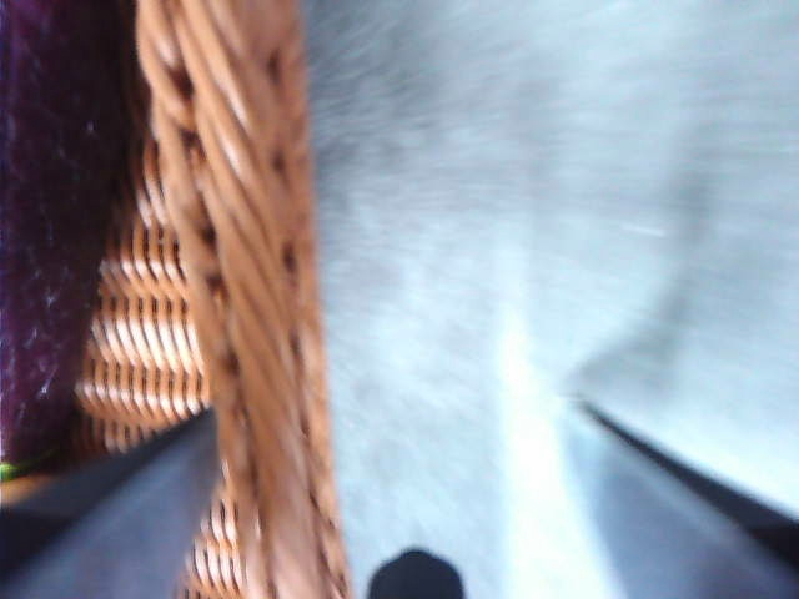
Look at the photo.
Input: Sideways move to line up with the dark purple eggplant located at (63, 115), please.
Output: Something like 8.2 cm left.
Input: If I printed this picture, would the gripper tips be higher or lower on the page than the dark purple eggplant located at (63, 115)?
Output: The gripper tips are lower in the picture.
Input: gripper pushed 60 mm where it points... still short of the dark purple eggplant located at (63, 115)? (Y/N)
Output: N
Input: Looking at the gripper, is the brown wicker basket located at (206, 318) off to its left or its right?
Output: My answer: left.
